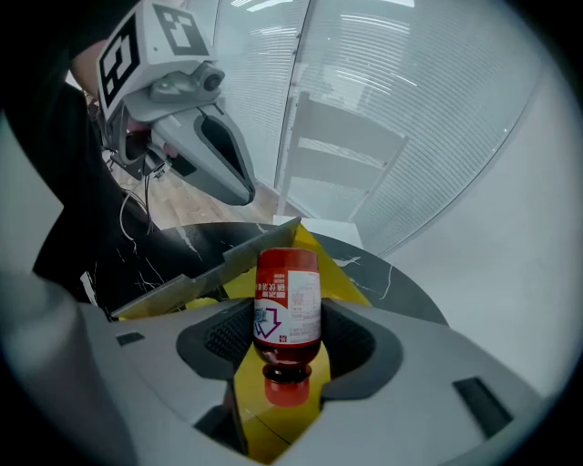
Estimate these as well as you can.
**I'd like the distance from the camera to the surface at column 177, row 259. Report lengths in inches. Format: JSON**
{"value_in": 5.5}

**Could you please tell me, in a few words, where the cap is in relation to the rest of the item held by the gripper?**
Underneath it, in this view

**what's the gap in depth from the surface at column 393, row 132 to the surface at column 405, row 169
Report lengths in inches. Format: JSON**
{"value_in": 8.9}

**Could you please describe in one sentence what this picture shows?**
A gripper with grey and black jaws holds a red bottle with a white label near a dark, round marble-patterned table, while a second gripper device with black-and-white markers is visible at the upper left and a white chair stands by window blinds behind.

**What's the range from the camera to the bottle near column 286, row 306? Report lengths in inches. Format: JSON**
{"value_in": 2.8}

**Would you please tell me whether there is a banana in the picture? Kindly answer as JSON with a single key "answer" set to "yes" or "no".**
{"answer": "no"}

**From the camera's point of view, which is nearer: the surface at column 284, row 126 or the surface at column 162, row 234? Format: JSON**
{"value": "surface at column 162, row 234"}

